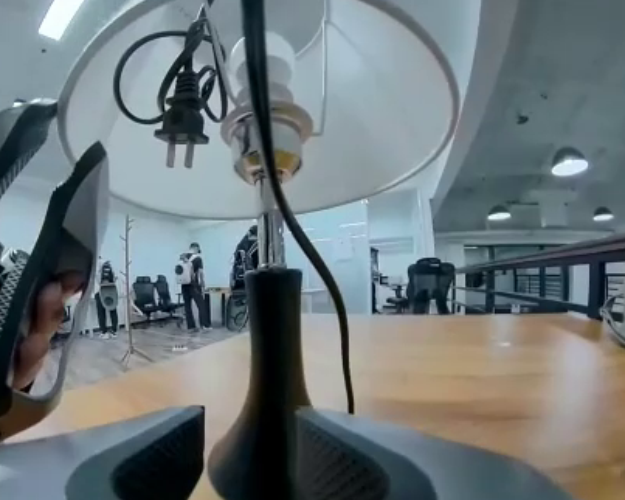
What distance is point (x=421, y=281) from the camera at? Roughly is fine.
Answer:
Close to 236cm.
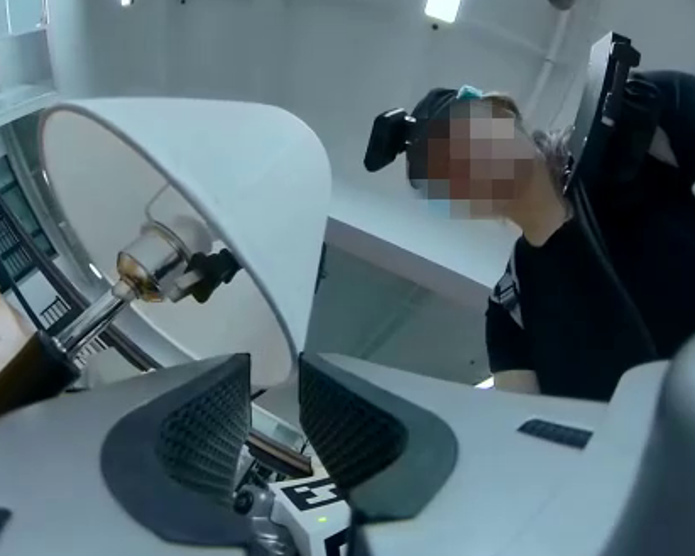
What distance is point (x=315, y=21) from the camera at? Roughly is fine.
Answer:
Close to 163cm.
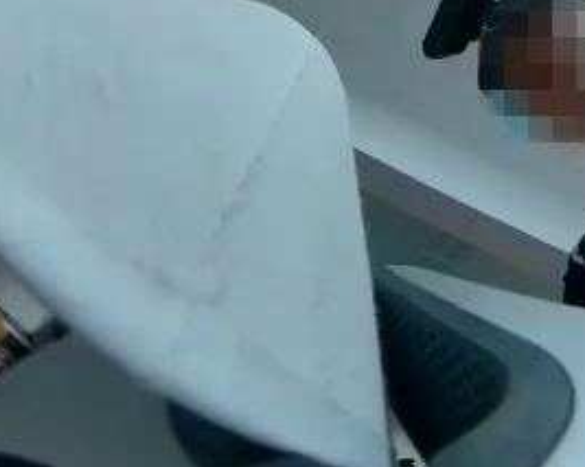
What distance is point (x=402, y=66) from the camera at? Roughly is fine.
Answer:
Close to 219cm.
